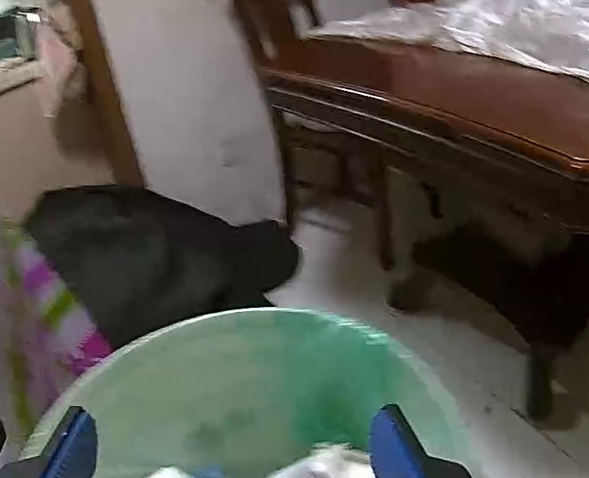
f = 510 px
Estimate the distance from the camera to pixel (101,433). I need it in metres. Roughly is fine. Digits only. 0.3
If I'm looking through this camera, how far away is pixel (185,218)? I need it in metres. Roughly is fine. Digits only. 1.6
How far does pixel (360,356) lie from the point of view of this shot? I need it in metres. Roughly is fine. Digits only. 0.3
